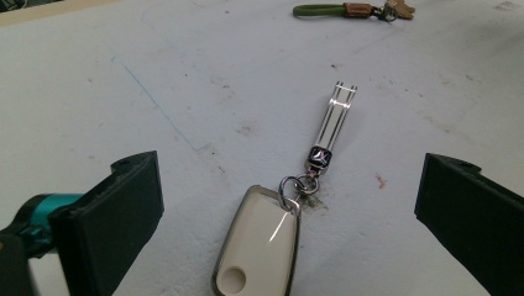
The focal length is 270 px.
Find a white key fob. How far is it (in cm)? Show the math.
Position in the image: (255, 263)
Edges: (226, 238), (296, 250)
Span in the image = sqrt((296 - 226)**2 + (250 - 238)**2) = 71 px
True span ~ 3.8 cm
Distance from the camera = focal length * true span / span in the image = 270 * 3.8 / 71 = 14.5 cm
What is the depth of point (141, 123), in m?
0.209
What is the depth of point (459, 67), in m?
0.292
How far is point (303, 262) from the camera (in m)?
0.153
